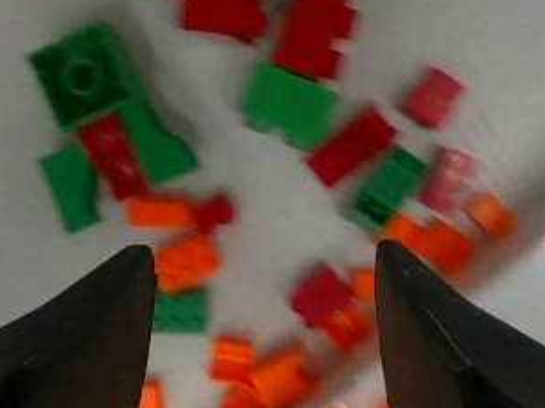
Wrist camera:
> Give me the difference in range between point (0,60) and point (413,330), the first being farther.
18.8 cm
> Check whether the distance from the camera to point (487,369) is below 4 cm. Reply YES or NO.
NO
> camera to point (88,78) distance pls
26.6 cm
> Find the depth of point (39,158).
28.9 cm
